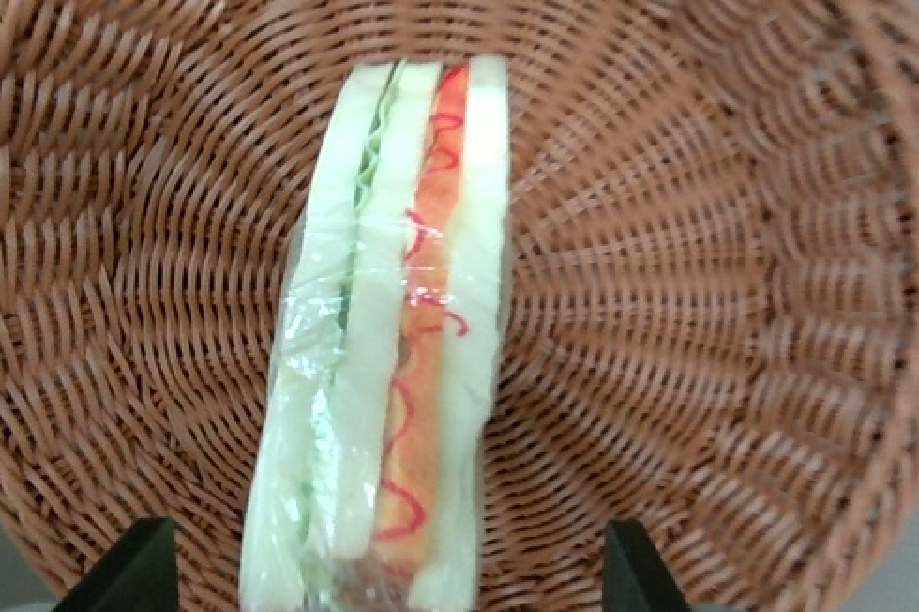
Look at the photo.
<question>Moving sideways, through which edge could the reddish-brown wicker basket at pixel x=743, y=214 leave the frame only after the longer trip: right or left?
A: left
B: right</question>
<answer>A</answer>
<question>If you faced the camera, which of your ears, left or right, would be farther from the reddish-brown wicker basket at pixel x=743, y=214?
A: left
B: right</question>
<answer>B</answer>
